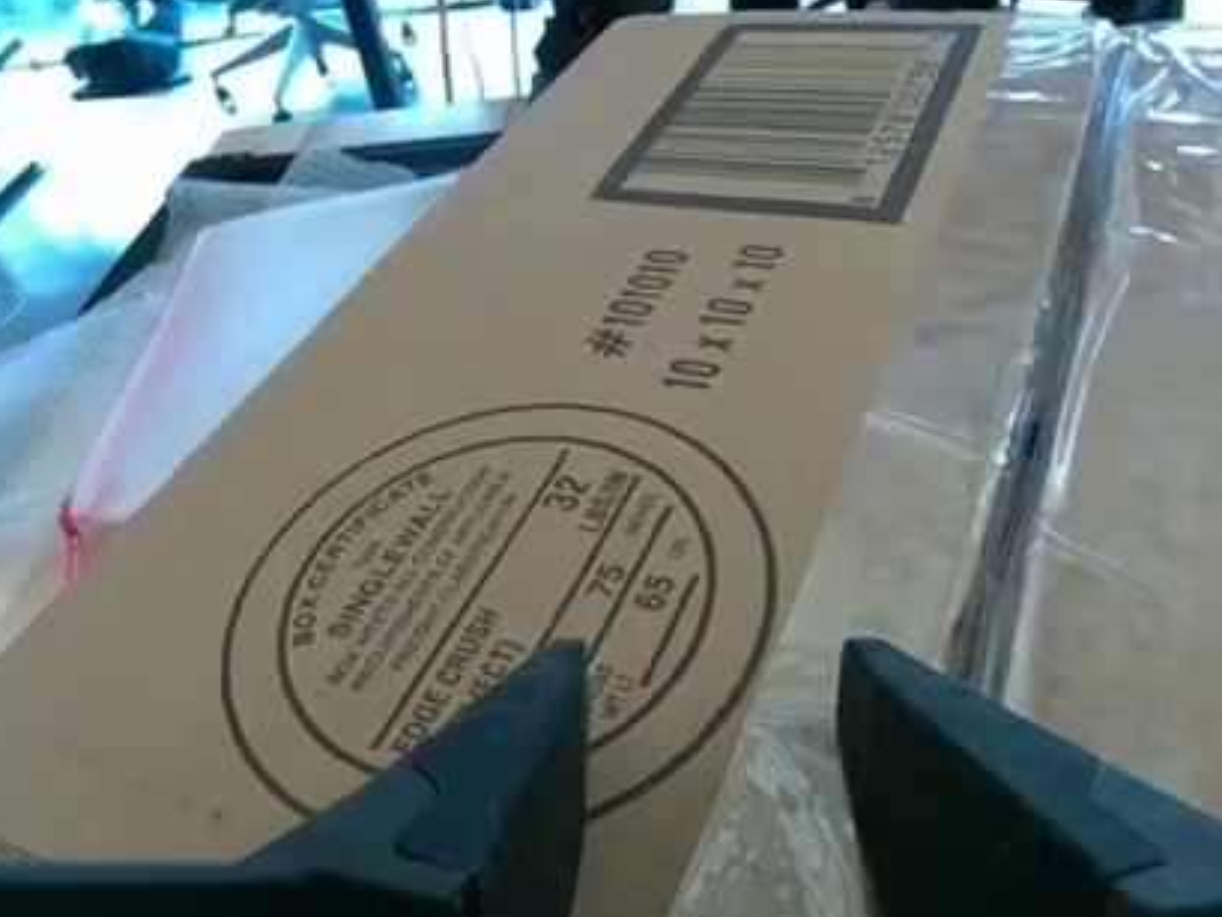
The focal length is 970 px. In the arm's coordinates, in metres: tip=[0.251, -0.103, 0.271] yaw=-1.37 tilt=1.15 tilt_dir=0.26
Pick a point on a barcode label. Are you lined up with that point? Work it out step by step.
Barcode label: at (793, 129)
Going straight down, the gripper lands at: (707, 754)
Offset right in the picture: about 0.031 m
Offset up in the picture: about 0.160 m
Picture right, in the arm's axes = (cos(yaw), sin(yaw)) = (cos(-1.37), sin(-1.37)) = (0.199, -0.980)
Picture up, in the arm's axes = (-sin(yaw), cos(yaw)) = (0.980, 0.199)
Move = offset right * picture right + offset up * picture up = 0.031 * (0.199, -0.980) + 0.160 * (0.980, 0.199) = (0.163, 0.001) m
Target = tip + move = (0.251, -0.103) + (0.163, 0.001) = (0.414, -0.102) m
Length of the move = sqrt(0.163^2 + 0.001^2) = 0.163 m
Lined up (within 0.02 m)? 0.163 >= 0.02, so no
